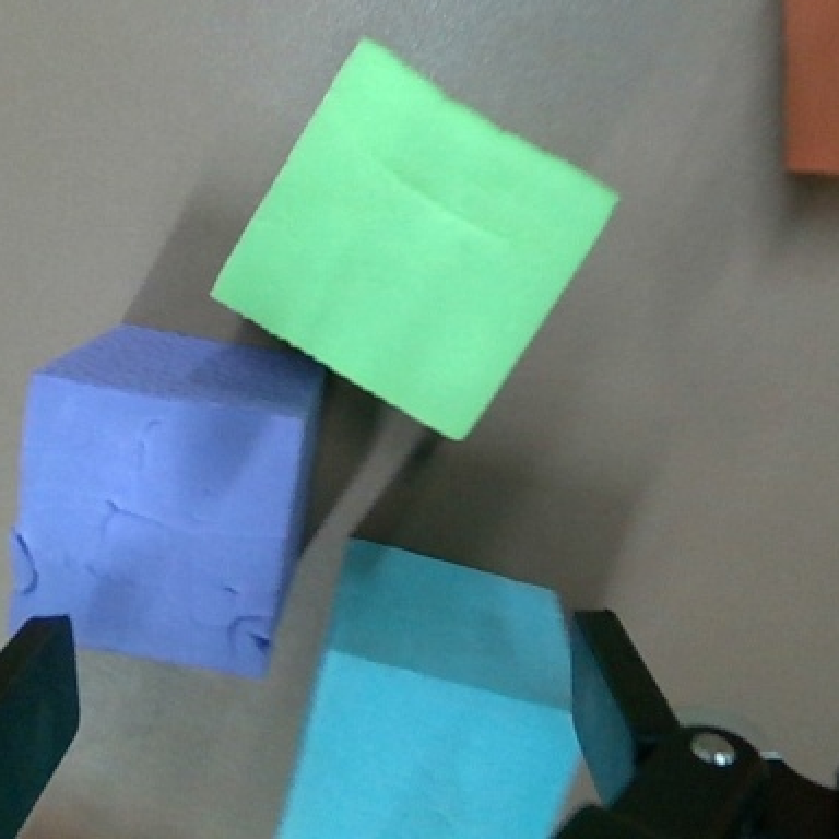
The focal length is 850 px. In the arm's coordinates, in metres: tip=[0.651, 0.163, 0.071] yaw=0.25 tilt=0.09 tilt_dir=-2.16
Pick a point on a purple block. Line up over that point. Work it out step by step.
Purple block: pixel (169, 488)
Spot straight below the gripper: (358, 480)
Error right in the picture ~ -0.035 m
Error up in the picture ~ 0.020 m
Picture right, in the arm's axes = (cos(yaw), sin(yaw)) = (cos(0.25), sin(0.25)) = (0.969, 0.247)
Picture up, in the arm's axes = (-sin(yaw), cos(yaw)) = (-0.247, 0.969)
Move = error right * picture right + error up * picture up = -0.035 * (0.969, 0.247) + 0.020 * (-0.247, 0.969) = (-0.039, 0.011) m
New position = tip + move = (0.651, 0.163) + (-0.039, 0.011) = (0.612, 0.174) m
Distance to move = sqrt((-0.039)**2 + 0.011**2) = 0.041 m
Lined up to begin with (within 0.02 m)? 0.041 >= 0.02, so no
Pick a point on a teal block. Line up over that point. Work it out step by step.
Teal block: pixel (442, 706)
Spot straight below the gripper: (358, 480)
Error right in the picture ~ 0.023 m
Error up in the picture ~ -0.031 m
Picture right, in the arm's axes = (cos(yaw), sin(yaw)) = (cos(0.25), sin(0.25)) = (0.969, 0.247)
Picture up, in the arm's axes = (-sin(yaw), cos(yaw)) = (-0.247, 0.969)
Move = error right * picture right + error up * picture up = 0.023 * (0.969, 0.247) + (-0.031) * (-0.247, 0.969) = (0.030, -0.024) m
New position = tip + move = (0.651, 0.163) + (0.030, -0.024) = (0.681, 0.139) m
Distance to move = sqrt(0.030**2 + (-0.024)**2) = 0.038 m
Lined up to begin with (within 0.02 m)? 0.038 >= 0.02, so no
